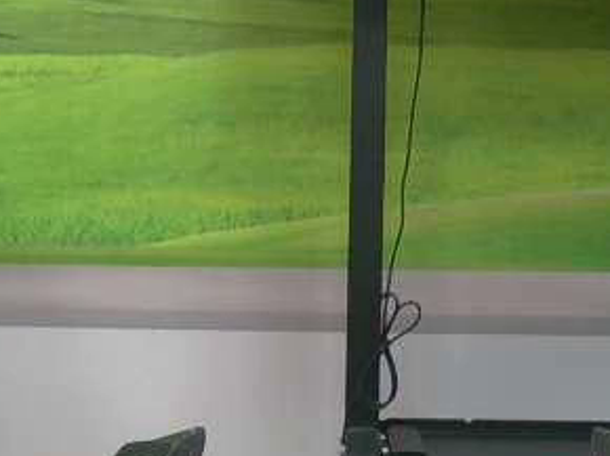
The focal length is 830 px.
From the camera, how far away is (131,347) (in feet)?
3.635

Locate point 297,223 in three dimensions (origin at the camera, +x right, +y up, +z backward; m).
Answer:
(-0.008, 0.004, -1.095)

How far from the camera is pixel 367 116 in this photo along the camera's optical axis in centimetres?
94.9

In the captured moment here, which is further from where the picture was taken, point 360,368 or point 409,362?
point 409,362

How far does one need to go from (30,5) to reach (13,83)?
10.7 cm

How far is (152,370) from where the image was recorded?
1105 mm

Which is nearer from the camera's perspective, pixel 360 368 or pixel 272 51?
pixel 360 368

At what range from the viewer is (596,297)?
3.472 ft

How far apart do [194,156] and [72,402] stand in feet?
1.207

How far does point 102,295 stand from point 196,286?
0.419 feet

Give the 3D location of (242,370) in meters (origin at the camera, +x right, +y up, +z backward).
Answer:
(-0.081, -0.191, -1.094)

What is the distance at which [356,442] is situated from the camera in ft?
2.889

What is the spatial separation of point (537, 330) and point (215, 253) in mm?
438

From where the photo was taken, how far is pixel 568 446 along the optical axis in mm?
854

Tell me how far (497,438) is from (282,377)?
0.306 metres

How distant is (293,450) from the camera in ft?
3.559

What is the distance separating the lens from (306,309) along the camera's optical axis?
1.090m

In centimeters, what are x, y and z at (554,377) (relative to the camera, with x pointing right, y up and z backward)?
(33.0, -19.8, -105.9)

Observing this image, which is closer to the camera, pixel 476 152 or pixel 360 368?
pixel 360 368

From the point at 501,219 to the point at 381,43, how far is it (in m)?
0.290

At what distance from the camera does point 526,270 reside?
1068 millimetres
